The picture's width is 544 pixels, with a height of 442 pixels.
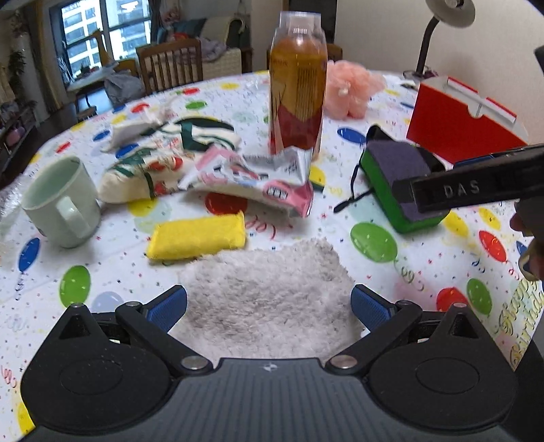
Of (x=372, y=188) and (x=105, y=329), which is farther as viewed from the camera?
(x=372, y=188)

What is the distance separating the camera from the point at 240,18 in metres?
1.510

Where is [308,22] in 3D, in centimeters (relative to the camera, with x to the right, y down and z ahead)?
(3.9, -20.4, 19.3)

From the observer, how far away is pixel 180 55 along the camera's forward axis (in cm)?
139.5

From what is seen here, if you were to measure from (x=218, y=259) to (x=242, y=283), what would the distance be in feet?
0.095

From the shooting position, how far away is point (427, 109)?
31.4cm

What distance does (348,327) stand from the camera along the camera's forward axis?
144 mm

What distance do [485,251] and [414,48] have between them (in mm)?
937

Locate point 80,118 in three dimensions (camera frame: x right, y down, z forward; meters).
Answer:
(-2.141, -1.203, 2.088)

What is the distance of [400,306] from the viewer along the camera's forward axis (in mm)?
88

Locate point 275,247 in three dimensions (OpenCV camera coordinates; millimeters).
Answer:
(5, 19, 222)

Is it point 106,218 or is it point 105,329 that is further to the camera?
point 106,218

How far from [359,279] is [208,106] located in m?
0.411

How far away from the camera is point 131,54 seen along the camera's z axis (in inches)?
124.72

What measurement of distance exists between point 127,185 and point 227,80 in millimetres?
453

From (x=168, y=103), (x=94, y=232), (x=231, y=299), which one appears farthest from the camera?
(x=168, y=103)

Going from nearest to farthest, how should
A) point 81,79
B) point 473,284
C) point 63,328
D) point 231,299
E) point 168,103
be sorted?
point 63,328 < point 231,299 < point 473,284 < point 168,103 < point 81,79

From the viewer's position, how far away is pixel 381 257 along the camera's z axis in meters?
0.213

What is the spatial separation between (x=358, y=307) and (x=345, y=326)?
0.105 feet

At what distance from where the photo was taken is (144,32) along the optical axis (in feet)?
10.036

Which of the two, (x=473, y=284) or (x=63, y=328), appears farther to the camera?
(x=473, y=284)

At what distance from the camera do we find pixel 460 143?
30.1 centimetres

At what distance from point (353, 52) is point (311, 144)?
3.556 ft
